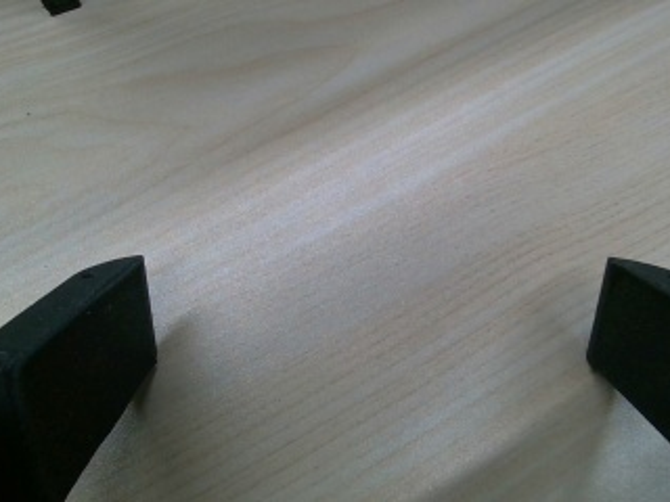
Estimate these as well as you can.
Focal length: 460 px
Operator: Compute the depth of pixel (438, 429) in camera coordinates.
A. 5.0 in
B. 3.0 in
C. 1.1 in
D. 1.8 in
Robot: A.
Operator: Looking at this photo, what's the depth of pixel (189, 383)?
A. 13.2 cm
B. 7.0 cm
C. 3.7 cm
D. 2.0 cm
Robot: A.
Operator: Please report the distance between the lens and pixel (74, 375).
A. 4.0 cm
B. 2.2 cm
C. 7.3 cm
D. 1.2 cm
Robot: C.
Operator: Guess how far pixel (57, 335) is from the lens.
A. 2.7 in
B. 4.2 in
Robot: A.
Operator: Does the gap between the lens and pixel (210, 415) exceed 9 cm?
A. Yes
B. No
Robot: A.
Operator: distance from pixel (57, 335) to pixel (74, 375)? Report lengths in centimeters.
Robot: 0.8 cm
